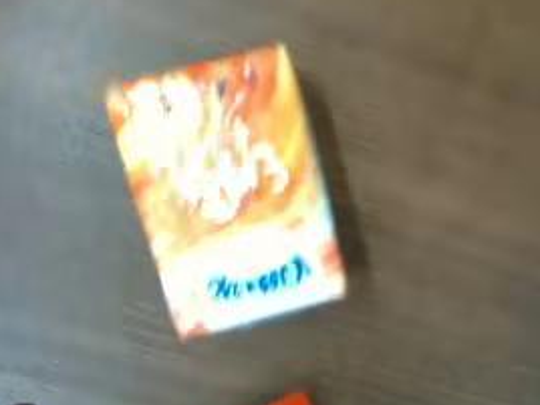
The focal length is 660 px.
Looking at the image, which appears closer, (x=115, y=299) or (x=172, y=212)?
(x=172, y=212)

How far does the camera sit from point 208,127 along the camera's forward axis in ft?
0.616

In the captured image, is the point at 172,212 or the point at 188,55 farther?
the point at 188,55

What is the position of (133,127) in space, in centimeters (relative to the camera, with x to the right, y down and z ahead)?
(-3.7, -2.1, 19.1)

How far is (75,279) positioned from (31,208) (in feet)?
0.085

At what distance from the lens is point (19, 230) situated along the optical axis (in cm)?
22.0

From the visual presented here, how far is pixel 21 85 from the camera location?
0.217 m

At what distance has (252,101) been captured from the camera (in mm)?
186

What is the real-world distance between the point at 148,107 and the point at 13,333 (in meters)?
0.089

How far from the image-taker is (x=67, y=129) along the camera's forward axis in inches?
8.56

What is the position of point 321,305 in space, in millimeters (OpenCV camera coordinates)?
(18, 34, 216)

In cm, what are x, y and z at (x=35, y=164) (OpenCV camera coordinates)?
(-7.1, -1.2, 21.9)

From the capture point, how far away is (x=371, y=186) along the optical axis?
21.2 centimetres

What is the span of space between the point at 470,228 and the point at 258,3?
100 mm

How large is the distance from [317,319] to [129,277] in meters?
0.062

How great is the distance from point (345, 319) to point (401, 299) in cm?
2.0

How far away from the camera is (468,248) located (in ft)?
0.694

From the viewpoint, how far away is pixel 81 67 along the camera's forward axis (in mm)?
216

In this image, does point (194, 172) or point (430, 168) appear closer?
point (194, 172)

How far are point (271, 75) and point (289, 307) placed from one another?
6.6cm

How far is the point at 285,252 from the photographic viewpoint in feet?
0.615
